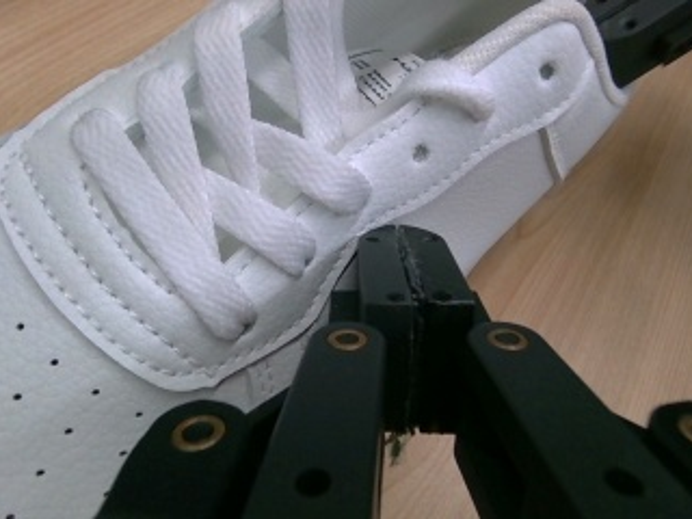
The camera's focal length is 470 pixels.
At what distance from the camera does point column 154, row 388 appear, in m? 0.109 m
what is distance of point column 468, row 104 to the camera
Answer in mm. 99 mm
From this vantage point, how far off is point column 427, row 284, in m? 0.083 m
